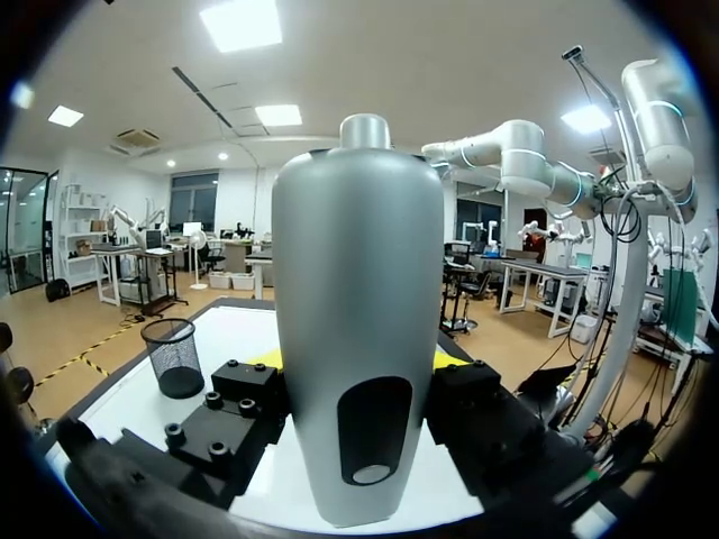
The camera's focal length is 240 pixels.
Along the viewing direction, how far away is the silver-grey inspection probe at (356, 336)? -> 6.5 centimeters
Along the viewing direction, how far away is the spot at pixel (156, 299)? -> 215.4 centimeters
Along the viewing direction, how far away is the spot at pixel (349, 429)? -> 6.4 centimeters
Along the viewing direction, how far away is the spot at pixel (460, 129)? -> 290.7 centimeters
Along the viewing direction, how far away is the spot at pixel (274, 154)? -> 415.9 centimeters
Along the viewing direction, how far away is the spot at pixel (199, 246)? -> 337.7 centimeters
